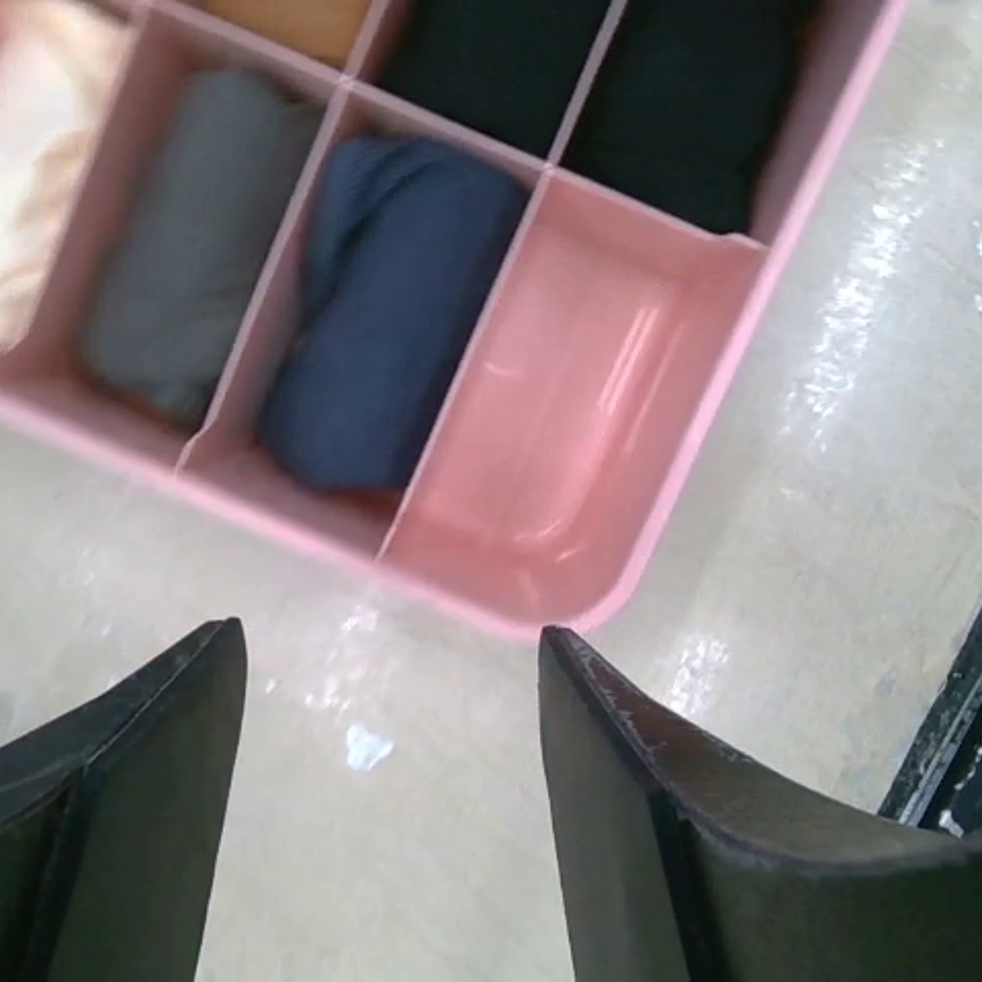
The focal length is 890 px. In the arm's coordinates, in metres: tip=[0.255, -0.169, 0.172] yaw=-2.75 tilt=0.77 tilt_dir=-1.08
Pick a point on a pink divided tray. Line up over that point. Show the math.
Pink divided tray: at (520, 530)
Where the gripper would land: (449, 529)
Error right in the picture ≈ 0.025 m
Error up in the picture ≈ 0.000 m
Picture right, in the arm's axes = (cos(yaw), sin(yaw)) = (cos(-2.75), sin(-2.75)) = (-0.924, -0.382)
Picture up, in the arm's axes = (-sin(yaw), cos(yaw)) = (0.382, -0.924)
Move = error right * picture right + error up * picture up = 0.025 * (-0.924, -0.382) + 0.000 * (0.382, -0.924) = (-0.023, -0.010) m
New position = tip + move = (0.255, -0.169) + (-0.023, -0.010) = (0.232, -0.179) m
Length of the move = sqrt((-0.023)^2 + (-0.010)^2) = 0.025 m
Already lined up (within 0.02 m)? 0.025 >= 0.02, so no
